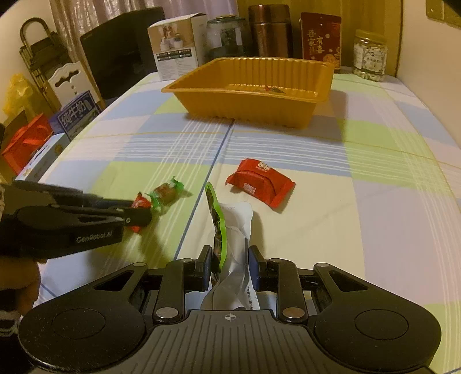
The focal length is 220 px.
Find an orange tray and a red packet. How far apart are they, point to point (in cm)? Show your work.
Orange tray: pixel (292, 90), depth ≈ 40.2 cm
Red packet: pixel (256, 178), depth ≈ 21.5 cm
Gap across the image ≈ 23.2 cm
Depth gap = 40.2 - 21.5 = 18.7 cm
Distance = √(gap across the image² + depth gap²) = √(23.2² + 18.7²) = 29.8 cm
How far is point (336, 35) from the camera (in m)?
0.381
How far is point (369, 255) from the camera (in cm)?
16.4
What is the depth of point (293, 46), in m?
0.483
